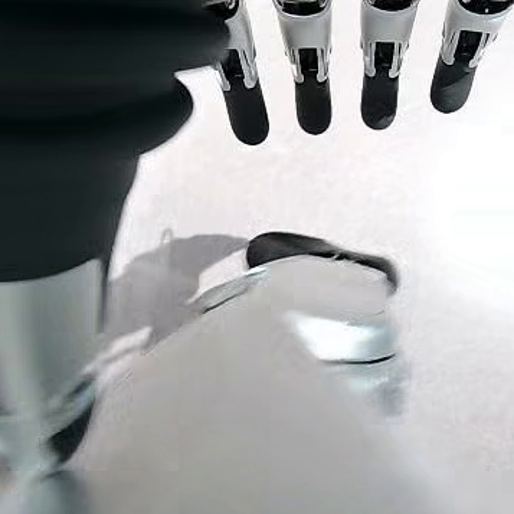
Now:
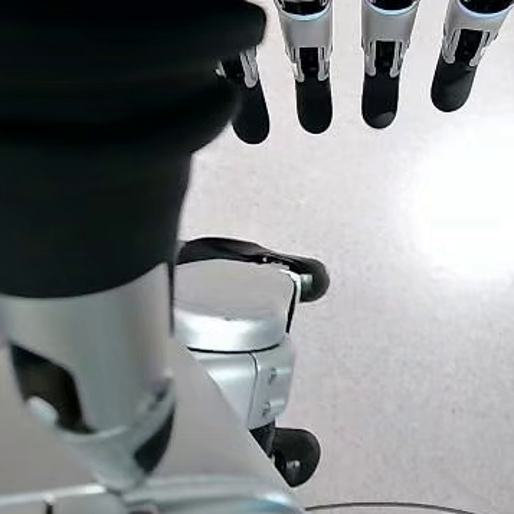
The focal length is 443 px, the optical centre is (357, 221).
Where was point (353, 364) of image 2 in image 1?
[423, 368]
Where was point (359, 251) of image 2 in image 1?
[430, 249]
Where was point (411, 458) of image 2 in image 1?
[484, 471]
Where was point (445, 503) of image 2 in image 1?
out of view
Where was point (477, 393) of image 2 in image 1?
out of view
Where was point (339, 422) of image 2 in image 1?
[407, 428]
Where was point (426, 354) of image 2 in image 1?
[503, 362]
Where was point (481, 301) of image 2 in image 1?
out of view
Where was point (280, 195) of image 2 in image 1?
[348, 189]
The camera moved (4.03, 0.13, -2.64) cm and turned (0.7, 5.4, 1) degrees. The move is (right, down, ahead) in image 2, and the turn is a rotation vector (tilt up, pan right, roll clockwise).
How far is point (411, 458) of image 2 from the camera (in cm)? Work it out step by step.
Match in image 1: (484, 471)
Lens distortion: small
Without the rotation = (484, 471) rotated by (-0.7, -5.4, -1) degrees = (445, 471)
Shift in x = 445 - 411 = 34 px
Pixels from centre = 445 - 357 = 88 px
Depth = (focal length · move right - pixels from centre · move ahead) / shift = (443 · 4.03 - 88 · (-2.64)) / 34 = (1785.29 - (-232.32)) / 34 = 2017.61 / 34 = 59.3 cm
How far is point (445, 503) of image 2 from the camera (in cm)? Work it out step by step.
Match in image 1: out of view, so can't triangulate
Depth ≈ 59.2 cm
